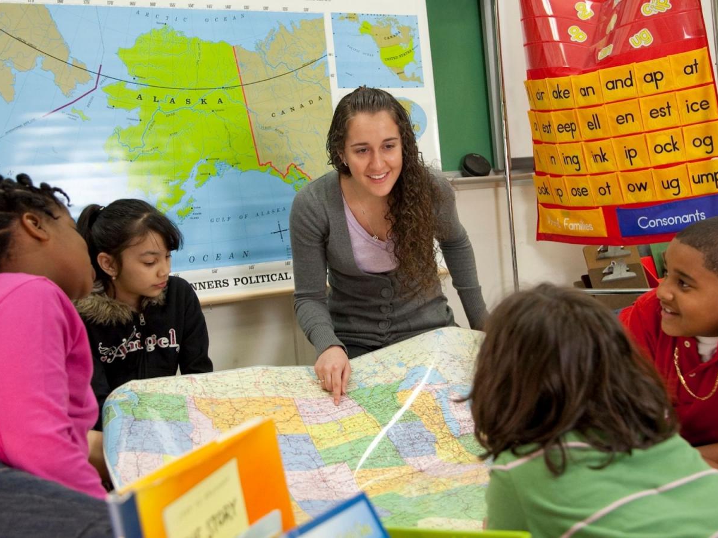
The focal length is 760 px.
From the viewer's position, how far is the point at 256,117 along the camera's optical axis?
255 centimetres

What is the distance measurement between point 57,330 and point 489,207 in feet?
7.41

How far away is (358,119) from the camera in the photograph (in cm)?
205

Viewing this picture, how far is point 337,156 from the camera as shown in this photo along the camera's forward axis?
2.12 metres

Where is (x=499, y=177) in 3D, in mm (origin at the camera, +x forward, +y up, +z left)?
(3121, 374, -572)

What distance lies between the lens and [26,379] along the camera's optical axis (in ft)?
3.68

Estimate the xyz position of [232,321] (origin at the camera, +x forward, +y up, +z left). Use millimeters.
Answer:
(2607, -181, 438)

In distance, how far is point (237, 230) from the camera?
8.24 feet

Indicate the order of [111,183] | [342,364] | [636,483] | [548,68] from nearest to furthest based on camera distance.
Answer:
[636,483]
[342,364]
[111,183]
[548,68]

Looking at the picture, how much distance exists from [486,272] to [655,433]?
86.8 inches

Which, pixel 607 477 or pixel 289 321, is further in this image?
pixel 289 321

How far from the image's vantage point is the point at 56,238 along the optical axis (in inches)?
54.6

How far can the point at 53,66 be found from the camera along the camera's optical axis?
7.34 feet

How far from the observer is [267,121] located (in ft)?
8.42

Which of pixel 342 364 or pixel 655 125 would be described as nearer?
pixel 342 364

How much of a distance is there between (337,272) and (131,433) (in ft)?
2.70

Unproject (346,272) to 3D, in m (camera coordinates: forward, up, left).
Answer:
(2.17, -0.01, 0.04)

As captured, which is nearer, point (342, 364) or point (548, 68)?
point (342, 364)

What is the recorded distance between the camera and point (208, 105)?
2469 millimetres

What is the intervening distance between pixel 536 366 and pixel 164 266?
125cm

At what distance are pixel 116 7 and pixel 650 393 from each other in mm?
2002

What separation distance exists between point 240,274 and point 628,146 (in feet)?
4.59

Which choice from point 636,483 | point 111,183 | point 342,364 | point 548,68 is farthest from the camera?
point 548,68
